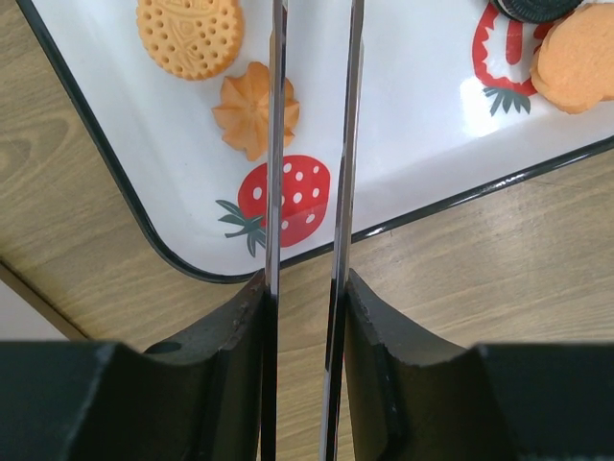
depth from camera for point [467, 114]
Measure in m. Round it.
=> Estimated at 0.18 metres.
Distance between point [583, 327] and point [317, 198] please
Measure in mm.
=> 171 millimetres or so.
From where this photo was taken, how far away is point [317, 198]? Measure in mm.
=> Depth: 198 millimetres.
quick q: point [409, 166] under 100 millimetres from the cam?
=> Nope
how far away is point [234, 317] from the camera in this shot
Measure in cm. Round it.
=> Close to 10 centimetres.
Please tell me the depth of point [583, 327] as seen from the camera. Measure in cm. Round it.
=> Approximately 21 centimetres.
